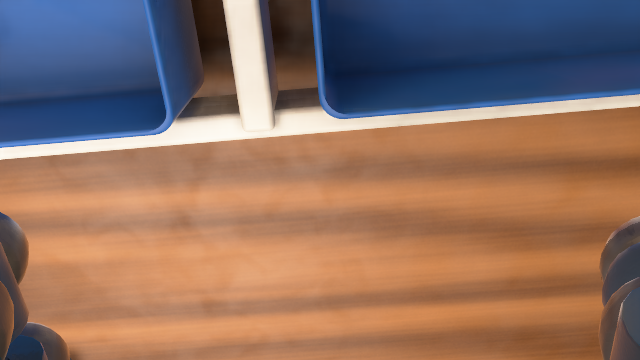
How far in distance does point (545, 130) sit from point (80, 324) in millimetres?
358

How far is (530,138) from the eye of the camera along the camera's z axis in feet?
1.059

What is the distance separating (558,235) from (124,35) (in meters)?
0.306

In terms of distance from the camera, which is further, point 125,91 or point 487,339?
point 487,339

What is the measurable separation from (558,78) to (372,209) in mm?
151

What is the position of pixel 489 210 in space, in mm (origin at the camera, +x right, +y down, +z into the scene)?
(116, 21, 344)

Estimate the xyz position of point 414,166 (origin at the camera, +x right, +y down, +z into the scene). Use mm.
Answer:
(62, -9, 330)

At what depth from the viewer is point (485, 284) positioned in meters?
0.370

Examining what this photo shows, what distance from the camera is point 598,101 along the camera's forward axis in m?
0.241

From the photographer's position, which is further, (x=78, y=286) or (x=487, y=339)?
(x=487, y=339)

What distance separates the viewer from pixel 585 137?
32.3 centimetres

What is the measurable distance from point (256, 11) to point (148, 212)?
0.179 metres

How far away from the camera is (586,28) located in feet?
0.861

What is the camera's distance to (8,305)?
0.280 feet

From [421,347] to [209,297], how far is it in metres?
0.169

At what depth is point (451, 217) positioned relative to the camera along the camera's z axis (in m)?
0.346

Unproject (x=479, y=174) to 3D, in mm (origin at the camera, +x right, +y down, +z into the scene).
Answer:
(105, -4, 333)

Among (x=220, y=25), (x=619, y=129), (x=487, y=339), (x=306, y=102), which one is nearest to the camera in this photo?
(x=306, y=102)

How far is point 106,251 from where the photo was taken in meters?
0.352

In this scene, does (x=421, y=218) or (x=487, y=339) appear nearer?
(x=421, y=218)

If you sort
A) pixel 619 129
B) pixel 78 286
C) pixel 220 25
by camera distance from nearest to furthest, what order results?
1. pixel 220 25
2. pixel 619 129
3. pixel 78 286

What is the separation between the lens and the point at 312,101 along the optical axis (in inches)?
9.78

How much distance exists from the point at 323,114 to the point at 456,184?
135 mm
